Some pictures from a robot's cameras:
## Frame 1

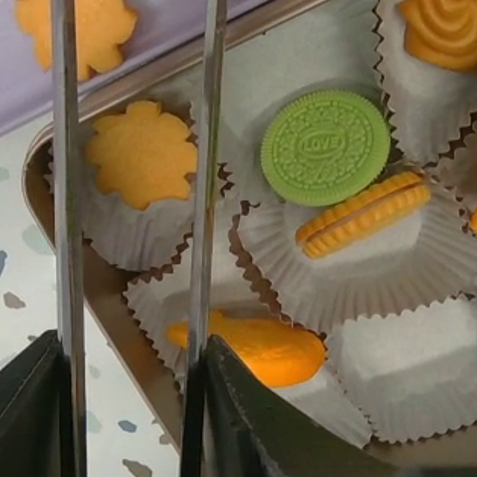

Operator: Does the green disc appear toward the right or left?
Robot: right
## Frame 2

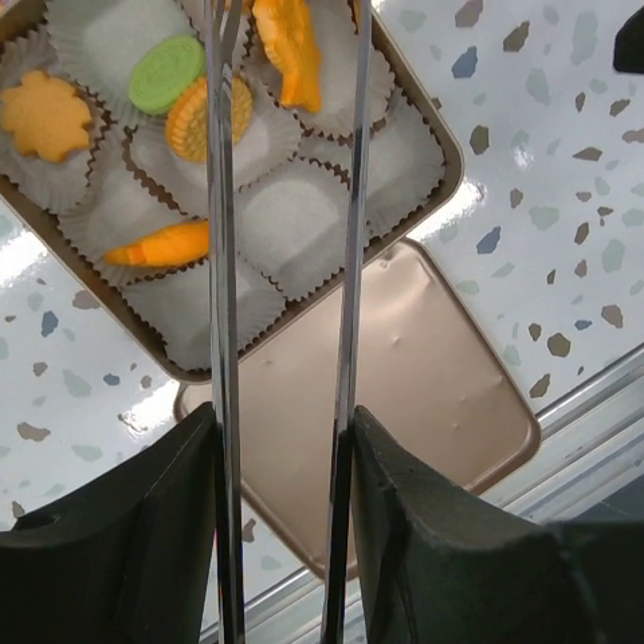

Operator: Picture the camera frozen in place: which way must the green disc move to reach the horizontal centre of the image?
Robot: right
